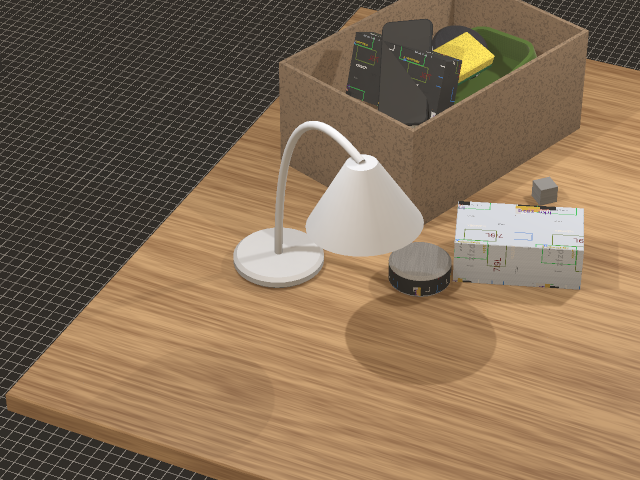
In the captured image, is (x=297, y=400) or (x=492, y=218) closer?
(x=297, y=400)

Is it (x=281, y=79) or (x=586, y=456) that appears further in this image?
(x=281, y=79)

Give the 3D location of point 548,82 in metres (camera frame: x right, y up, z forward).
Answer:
(0.332, 0.229, 2.796)

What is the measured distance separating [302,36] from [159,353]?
7.201 ft

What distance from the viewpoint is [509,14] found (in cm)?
291.1

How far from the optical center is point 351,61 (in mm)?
2789

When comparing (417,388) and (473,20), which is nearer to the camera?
(417,388)

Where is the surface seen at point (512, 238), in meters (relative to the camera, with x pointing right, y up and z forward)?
(0.258, 0.002, 2.577)

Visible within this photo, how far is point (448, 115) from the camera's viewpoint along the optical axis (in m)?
2.64

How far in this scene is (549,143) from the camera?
9.418 feet

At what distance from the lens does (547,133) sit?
9.364ft

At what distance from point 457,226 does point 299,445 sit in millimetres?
425

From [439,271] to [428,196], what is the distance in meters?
0.16

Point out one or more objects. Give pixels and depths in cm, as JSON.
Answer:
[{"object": "phone", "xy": [396, 79], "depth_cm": 272.0}, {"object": "block", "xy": [544, 191], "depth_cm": 274.0}]

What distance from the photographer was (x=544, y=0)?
15.491 ft

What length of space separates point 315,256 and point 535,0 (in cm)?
224.6

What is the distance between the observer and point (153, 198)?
4.05 m

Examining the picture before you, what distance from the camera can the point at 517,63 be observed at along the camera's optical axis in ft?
9.48
